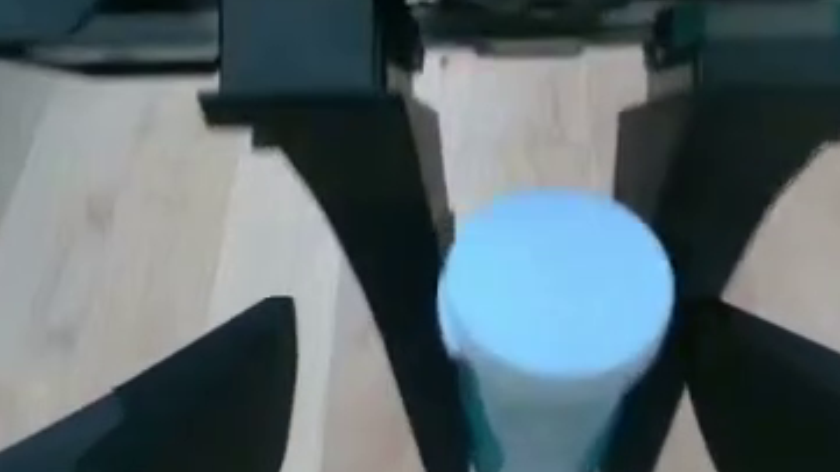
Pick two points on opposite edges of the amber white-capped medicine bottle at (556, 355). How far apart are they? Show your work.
Real span ≈ 2.4 cm
Edges: (437, 296), (627, 391)
Span in pixels = √((627 - 437)² + (391 - 296)²) = 212 px
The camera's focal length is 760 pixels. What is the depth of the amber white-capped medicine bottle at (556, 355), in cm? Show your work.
Distance = focal length · real span / span in pixels = 760 · 2.4 / 212 = 8.6 cm
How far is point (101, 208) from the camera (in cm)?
29.8
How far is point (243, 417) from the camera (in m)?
0.084
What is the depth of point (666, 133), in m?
0.106
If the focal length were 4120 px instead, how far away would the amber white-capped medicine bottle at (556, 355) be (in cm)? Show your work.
Distance = focal length · real span / span in pixels = 4120 · 2.4 / 212 = 46.6 cm
